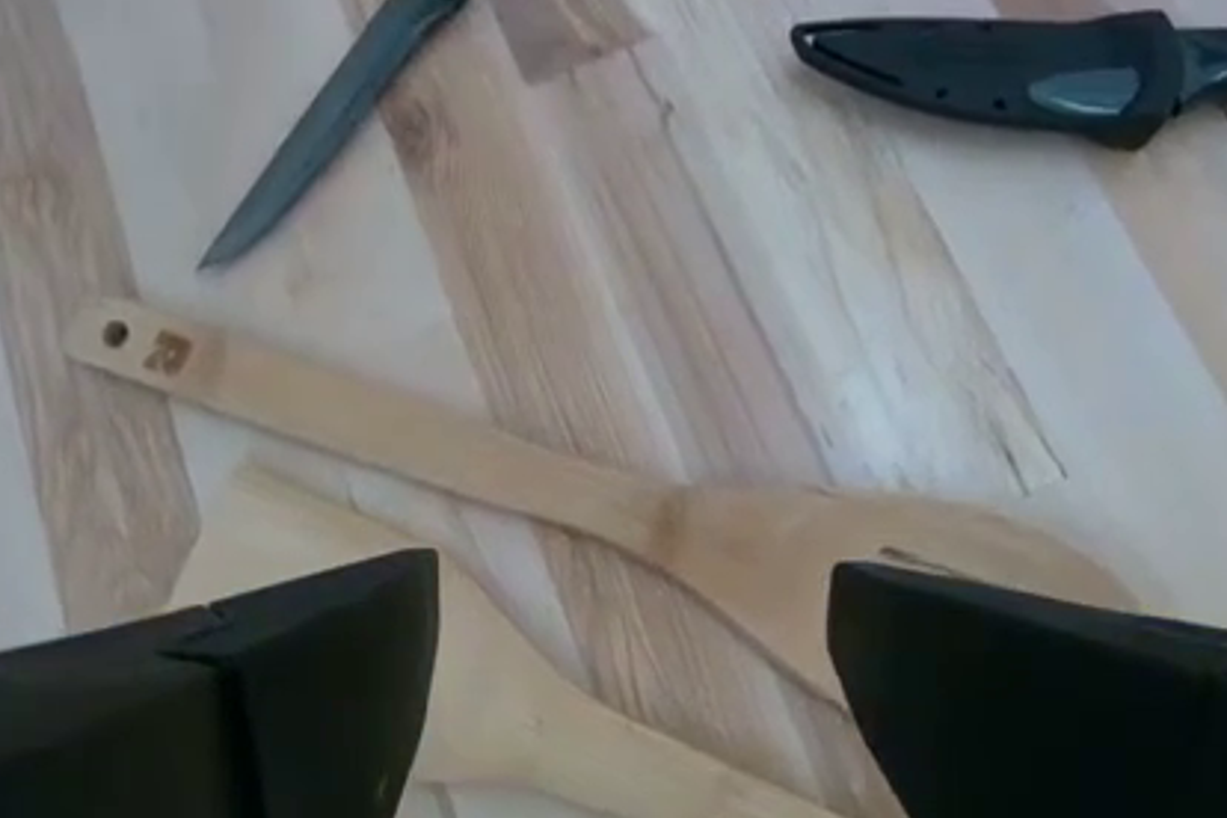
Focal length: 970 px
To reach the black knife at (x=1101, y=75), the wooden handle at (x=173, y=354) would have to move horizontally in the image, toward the right.
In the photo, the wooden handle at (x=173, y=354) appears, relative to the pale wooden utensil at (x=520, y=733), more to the left.
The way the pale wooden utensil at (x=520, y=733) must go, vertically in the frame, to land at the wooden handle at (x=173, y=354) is up.
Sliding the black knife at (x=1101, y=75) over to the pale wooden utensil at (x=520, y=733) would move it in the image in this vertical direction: down.
